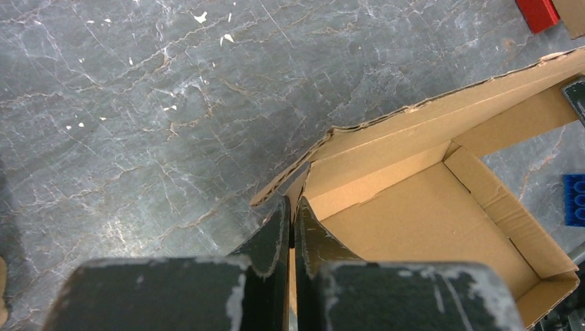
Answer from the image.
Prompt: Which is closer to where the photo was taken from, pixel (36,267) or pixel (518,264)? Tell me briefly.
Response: Pixel (36,267), I think.

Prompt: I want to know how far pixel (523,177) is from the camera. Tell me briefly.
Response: Estimated at 13.6 inches.

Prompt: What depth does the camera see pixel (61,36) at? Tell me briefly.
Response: Around 7.9 inches.

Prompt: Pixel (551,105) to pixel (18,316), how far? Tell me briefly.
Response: About 14.3 inches apart.

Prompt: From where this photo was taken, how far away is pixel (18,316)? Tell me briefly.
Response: The camera is 7.1 inches from pixel (18,316).

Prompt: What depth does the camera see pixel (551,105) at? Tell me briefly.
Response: That's 7.7 inches.

